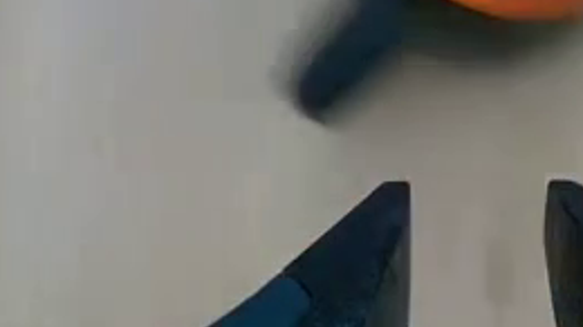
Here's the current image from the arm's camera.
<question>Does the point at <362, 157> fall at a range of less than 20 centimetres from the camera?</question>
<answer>No.</answer>
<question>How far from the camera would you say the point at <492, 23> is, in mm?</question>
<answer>269 millimetres.</answer>
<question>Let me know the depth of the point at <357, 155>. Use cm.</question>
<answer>28.0 centimetres.</answer>
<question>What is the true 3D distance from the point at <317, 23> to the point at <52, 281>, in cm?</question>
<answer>14.1 centimetres.</answer>
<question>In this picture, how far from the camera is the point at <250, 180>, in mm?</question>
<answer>287 millimetres.</answer>
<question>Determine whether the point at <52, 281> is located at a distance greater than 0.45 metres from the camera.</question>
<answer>No.</answer>
